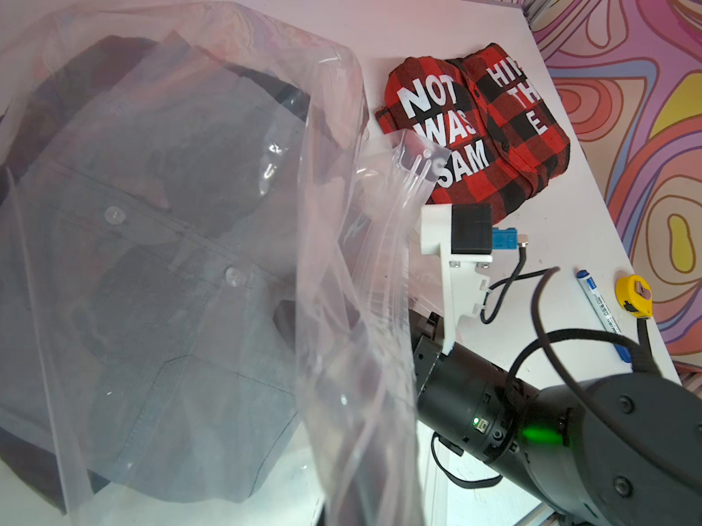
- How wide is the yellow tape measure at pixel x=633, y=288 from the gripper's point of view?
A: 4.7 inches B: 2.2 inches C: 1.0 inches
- B
